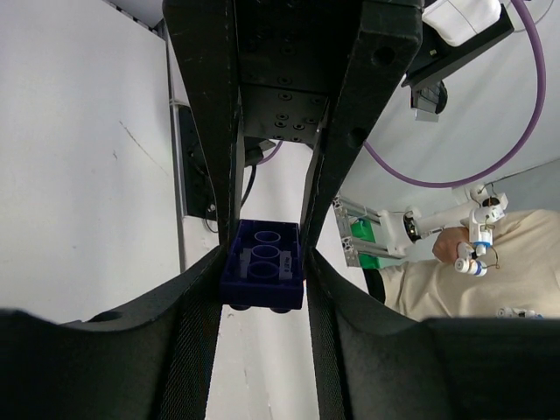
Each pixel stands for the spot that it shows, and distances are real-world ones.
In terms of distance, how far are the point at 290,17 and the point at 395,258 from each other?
1.095 metres

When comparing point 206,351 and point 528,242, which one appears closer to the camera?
point 206,351

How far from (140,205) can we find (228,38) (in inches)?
15.12

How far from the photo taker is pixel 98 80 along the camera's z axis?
1.524 feet

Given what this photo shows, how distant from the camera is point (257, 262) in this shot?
0.135 m

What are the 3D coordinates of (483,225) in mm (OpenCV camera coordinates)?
(556, 36, 923)

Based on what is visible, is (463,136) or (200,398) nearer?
(200,398)

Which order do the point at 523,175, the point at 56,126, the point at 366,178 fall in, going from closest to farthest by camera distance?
1. the point at 56,126
2. the point at 366,178
3. the point at 523,175

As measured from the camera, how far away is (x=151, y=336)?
0.207 ft

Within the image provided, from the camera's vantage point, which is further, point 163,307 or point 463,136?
point 463,136

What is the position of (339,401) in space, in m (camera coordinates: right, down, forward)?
(0.012, 0.038, 0.068)

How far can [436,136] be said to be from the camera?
147.3cm

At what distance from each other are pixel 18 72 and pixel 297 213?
0.539m

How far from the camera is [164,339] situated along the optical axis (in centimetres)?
6.9

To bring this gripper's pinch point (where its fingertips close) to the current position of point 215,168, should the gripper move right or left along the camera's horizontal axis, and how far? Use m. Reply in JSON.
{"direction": "left", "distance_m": 0.020}

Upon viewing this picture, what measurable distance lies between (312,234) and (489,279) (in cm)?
98.1

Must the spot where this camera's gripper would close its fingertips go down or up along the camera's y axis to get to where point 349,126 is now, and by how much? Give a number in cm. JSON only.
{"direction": "up", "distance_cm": 5.0}

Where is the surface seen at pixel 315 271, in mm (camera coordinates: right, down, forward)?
(12, 20, 113)

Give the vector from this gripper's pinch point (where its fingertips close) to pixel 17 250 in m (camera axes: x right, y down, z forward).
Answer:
(-0.244, 0.019, 0.174)

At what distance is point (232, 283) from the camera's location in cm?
12.4

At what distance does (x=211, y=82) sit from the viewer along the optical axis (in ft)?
0.385

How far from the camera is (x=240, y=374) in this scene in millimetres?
482

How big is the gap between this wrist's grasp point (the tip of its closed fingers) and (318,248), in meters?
0.651

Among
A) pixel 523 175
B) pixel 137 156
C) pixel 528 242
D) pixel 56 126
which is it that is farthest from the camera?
pixel 523 175

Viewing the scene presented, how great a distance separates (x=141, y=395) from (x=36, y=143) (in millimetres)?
405

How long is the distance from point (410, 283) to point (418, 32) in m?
1.082

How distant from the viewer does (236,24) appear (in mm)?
116
